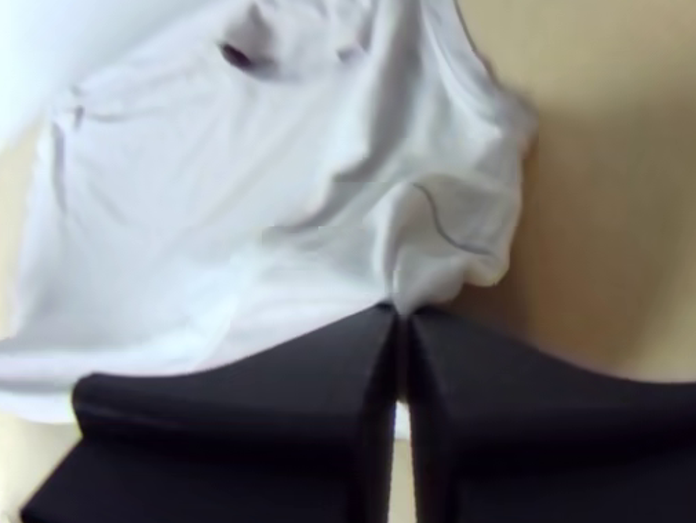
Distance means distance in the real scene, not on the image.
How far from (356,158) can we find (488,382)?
0.816 feet

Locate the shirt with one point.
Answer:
(159, 189)

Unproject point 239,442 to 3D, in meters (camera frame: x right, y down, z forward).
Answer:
(-0.010, 0.017, 0.041)

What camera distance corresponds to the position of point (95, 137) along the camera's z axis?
509mm

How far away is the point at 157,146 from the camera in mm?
429

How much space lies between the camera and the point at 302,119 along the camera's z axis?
343mm

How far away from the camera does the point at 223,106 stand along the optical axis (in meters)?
0.394

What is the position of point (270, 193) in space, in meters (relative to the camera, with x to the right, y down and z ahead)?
(-0.056, -0.048, 0.337)

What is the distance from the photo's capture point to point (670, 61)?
218 mm

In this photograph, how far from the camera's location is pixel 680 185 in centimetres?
20.4

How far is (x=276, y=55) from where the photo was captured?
38.1 centimetres

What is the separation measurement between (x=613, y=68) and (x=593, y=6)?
5.5cm

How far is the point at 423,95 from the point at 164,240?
244mm

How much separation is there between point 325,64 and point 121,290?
10.52 inches

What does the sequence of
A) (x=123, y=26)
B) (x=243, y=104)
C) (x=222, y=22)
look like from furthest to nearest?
1. (x=123, y=26)
2. (x=222, y=22)
3. (x=243, y=104)

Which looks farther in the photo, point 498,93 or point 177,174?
point 177,174

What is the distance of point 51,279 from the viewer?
0.476 metres
